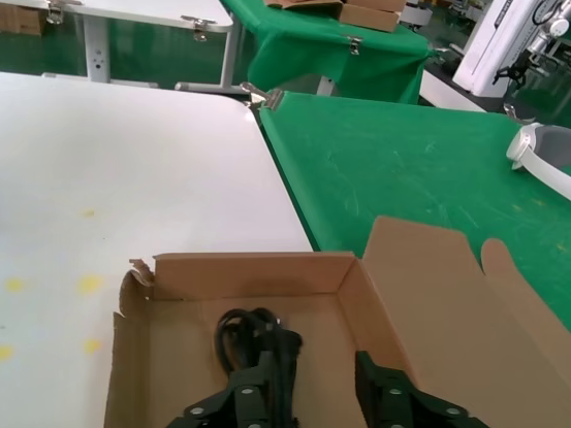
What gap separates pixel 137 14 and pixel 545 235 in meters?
0.848

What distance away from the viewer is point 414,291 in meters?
0.364

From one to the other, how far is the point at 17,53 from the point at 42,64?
0.137 m

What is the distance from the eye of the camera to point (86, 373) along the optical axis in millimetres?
283

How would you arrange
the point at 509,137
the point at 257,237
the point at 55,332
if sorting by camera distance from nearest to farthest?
the point at 55,332 → the point at 257,237 → the point at 509,137

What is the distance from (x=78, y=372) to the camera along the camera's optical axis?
0.283 m

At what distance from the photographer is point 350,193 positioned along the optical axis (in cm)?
52.8

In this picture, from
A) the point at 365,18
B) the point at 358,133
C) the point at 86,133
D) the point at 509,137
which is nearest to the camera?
the point at 86,133

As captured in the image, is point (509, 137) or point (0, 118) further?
point (509, 137)

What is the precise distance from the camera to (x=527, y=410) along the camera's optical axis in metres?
0.309

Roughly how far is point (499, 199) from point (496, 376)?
1.154 feet

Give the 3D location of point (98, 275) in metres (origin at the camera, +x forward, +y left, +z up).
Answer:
(0.347, 0.160, -0.053)

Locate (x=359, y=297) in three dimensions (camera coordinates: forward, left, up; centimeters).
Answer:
(36.5, -6.8, -7.6)

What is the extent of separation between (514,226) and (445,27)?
507.8 cm

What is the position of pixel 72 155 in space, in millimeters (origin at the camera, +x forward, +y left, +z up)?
(456, 238, 66)

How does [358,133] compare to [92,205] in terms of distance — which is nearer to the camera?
[92,205]

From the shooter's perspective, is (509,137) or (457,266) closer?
(457,266)

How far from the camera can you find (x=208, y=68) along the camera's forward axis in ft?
7.046

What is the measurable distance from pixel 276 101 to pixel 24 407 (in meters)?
0.552

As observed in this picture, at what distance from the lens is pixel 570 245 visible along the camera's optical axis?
0.544 meters

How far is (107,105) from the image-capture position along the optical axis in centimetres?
54.9

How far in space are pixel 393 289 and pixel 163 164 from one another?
30.1cm

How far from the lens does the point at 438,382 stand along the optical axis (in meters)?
0.294
